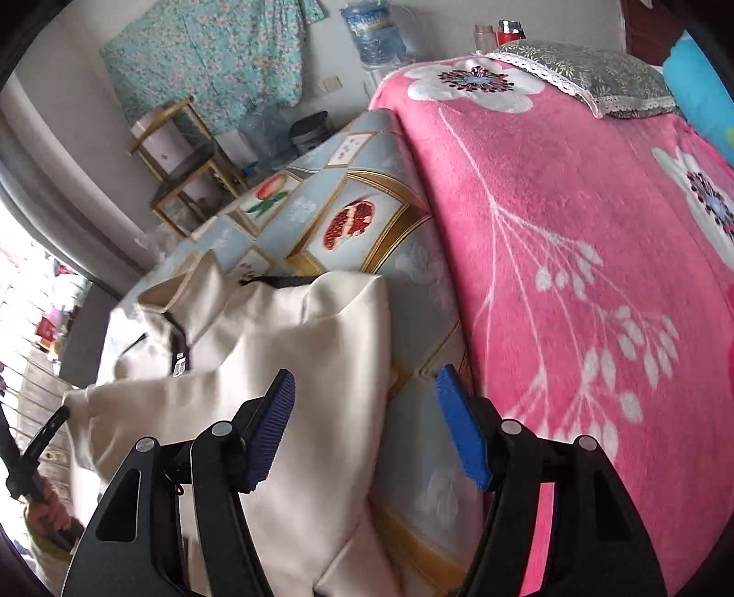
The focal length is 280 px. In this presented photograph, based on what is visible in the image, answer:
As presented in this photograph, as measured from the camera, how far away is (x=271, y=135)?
4.394ft

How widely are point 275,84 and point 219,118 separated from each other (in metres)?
0.401

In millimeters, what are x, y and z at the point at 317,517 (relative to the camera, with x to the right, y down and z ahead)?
(-28, 130, 134)

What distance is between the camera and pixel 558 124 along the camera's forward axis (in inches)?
9.03

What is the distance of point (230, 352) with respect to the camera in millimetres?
253

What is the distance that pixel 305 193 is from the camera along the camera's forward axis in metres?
0.358

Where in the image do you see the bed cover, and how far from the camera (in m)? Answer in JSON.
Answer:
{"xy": [413, 459], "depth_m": 0.148}

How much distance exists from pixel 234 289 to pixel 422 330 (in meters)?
0.196

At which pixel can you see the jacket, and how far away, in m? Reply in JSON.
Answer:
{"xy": [275, 349], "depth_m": 0.190}

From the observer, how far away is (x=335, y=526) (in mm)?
128

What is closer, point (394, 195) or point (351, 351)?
point (351, 351)

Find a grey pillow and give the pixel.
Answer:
(587,69)

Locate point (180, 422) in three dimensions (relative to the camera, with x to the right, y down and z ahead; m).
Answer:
(-0.183, 0.119, 0.222)

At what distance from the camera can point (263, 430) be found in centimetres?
8.0

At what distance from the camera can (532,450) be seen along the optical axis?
62 mm

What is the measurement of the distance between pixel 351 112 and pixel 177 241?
1.262 meters

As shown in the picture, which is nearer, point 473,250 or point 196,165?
point 473,250

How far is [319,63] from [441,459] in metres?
1.806

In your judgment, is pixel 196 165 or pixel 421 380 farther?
pixel 196 165

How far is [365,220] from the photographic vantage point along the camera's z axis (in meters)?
0.251

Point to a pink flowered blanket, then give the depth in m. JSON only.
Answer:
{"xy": [574, 276], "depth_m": 0.153}
